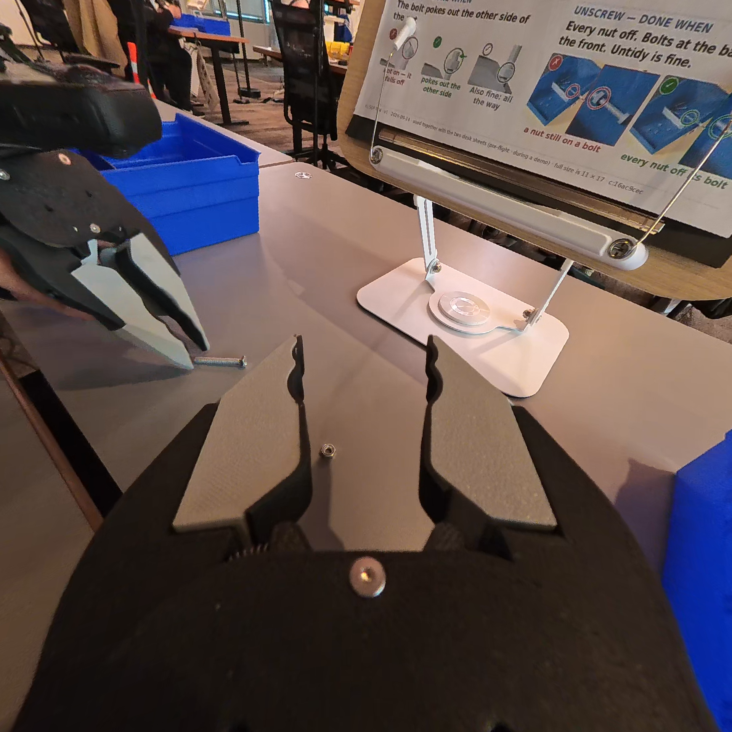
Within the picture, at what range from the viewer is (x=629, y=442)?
27.5 cm

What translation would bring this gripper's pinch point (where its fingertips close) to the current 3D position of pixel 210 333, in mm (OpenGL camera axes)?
(-154, 18, -153)

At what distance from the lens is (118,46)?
8.771 feet

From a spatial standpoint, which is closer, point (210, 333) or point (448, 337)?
point (210, 333)

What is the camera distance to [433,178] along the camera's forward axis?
9.06 inches

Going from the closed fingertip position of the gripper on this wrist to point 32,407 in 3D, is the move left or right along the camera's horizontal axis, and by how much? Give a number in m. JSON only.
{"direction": "left", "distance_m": 0.252}

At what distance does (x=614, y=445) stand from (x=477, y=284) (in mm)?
241

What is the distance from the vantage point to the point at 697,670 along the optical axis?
0.14m

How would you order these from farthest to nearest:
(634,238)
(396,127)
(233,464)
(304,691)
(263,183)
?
1. (263,183)
2. (396,127)
3. (634,238)
4. (233,464)
5. (304,691)

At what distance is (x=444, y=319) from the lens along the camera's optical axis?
0.35 metres

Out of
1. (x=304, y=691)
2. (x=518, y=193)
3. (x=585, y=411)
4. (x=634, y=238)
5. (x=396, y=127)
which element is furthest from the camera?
(x=585, y=411)

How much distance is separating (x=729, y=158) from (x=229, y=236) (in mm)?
468

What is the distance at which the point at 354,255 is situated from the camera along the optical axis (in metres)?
0.44

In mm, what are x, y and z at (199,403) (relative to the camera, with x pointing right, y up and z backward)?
(-136, -30, -251)

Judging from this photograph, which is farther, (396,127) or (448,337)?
(448,337)

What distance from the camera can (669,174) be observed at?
0.17 m

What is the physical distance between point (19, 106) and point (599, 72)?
0.999 feet

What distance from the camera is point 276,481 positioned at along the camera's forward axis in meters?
0.07

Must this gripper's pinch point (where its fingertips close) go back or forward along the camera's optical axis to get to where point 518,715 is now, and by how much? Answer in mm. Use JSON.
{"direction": "back", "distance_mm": 115}

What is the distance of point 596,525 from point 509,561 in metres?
0.02

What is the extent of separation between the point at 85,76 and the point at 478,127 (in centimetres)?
22.8

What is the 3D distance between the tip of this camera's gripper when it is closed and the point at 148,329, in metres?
0.18

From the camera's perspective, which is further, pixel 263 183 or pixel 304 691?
pixel 263 183

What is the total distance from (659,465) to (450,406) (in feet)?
0.96

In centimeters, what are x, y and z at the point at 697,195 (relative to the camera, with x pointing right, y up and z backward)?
(18.3, 9.4, -17.0)

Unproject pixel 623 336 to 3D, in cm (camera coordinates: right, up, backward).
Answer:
(32.2, 3.7, -38.4)

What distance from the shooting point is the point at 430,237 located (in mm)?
358
